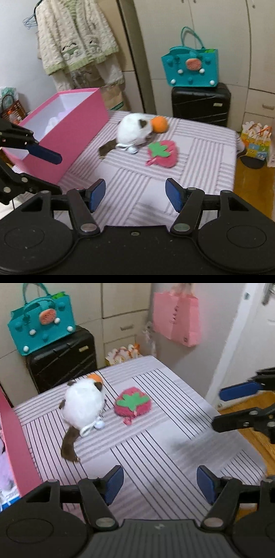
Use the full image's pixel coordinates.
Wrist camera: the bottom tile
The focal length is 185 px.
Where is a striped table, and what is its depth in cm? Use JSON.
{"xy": [156, 459], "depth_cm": 29.6}
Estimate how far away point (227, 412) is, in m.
1.315
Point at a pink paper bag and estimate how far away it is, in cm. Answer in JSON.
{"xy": [176, 318], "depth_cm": 85.9}
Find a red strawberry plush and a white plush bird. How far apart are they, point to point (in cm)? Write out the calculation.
Red strawberry plush: at (133, 406), depth ≈ 31.9 cm
White plush bird: at (83, 404), depth ≈ 27.2 cm
Gap in the image plane ≈ 7.3 cm
Depth gap = 31.9 − 27.2 = 4.7 cm
Straight-line distance = √(gap in the image plane² + depth gap²) = √(7.3² + 4.7²) = 8.7 cm
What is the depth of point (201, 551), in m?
0.042
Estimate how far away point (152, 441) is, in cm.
31.6
